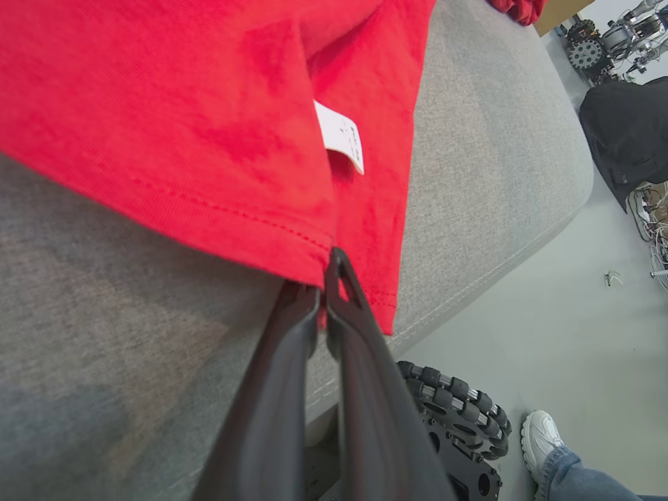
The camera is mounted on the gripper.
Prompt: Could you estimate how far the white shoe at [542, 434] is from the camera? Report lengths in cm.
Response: around 78.7 centimetres

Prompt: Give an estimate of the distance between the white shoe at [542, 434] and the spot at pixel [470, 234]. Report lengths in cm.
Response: around 83.2 centimetres

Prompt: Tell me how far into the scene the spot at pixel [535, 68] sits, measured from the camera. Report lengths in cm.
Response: around 35.1 centimetres

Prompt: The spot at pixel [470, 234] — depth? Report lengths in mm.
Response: around 194 millimetres

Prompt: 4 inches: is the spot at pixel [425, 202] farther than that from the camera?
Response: yes

